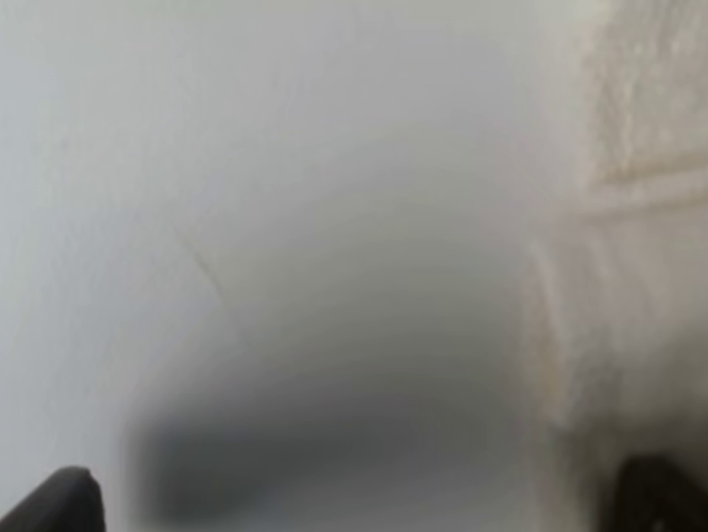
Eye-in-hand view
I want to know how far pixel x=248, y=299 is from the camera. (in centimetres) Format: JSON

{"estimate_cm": 12}

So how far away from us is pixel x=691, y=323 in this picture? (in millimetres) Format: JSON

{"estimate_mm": 113}

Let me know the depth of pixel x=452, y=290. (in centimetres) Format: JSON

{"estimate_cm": 11}

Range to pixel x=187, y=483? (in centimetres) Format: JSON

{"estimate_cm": 13}

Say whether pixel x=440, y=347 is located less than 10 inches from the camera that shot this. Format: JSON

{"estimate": true}

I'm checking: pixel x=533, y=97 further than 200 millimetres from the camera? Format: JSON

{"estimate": false}

